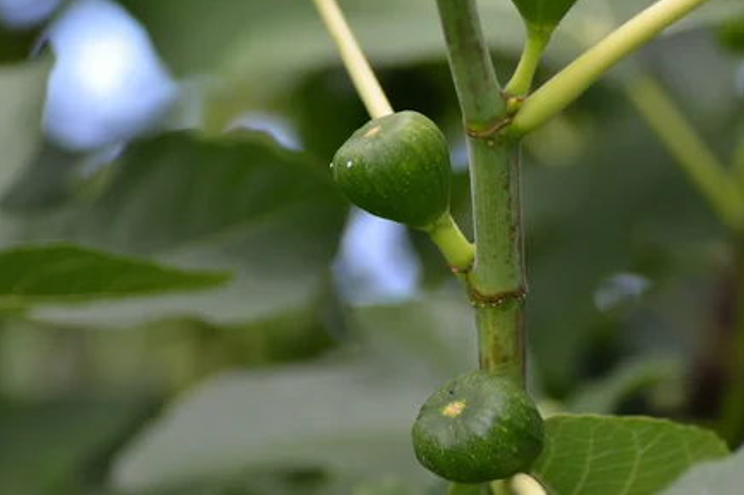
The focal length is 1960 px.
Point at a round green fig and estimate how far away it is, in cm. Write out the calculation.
Pixel: (478, 430)
Edge pixels: (413, 437), (543, 421)
Apparent span = sqrt((543 - 413)^2 + (437 - 421)^2) = 131 px
Actual span ≈ 2.8 cm
Depth = focal length * actual span / apparent span = 1960 * 2.8 / 131 = 41.9 cm
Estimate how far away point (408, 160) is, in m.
0.424
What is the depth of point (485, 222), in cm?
43.1
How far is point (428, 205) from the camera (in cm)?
43.2
